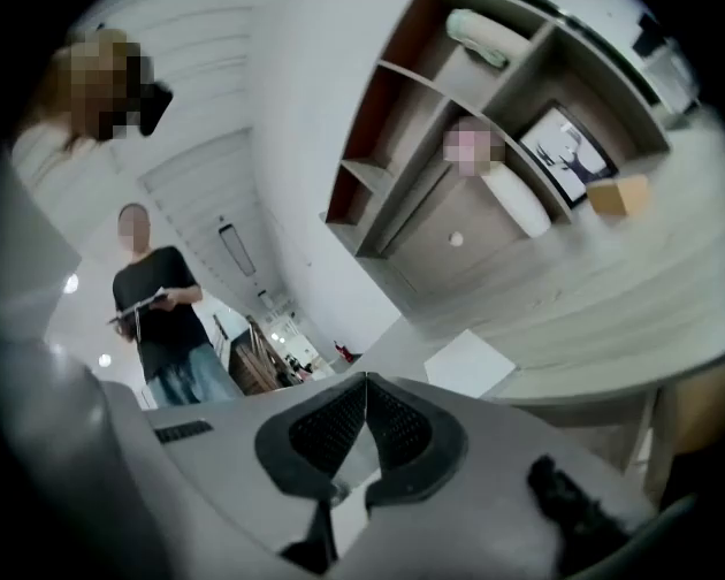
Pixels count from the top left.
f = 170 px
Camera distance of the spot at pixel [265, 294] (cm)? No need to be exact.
About 376cm.
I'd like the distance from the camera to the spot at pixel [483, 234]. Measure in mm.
I'd estimate 432mm.
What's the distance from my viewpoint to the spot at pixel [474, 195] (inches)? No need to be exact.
It's roughly 15in from the lens.
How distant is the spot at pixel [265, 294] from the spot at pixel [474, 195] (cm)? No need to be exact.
Roughly 426cm in a straight line.
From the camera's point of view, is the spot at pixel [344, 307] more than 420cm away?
no
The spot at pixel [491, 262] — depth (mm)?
The spot at pixel [491, 262] sits about 397mm away.
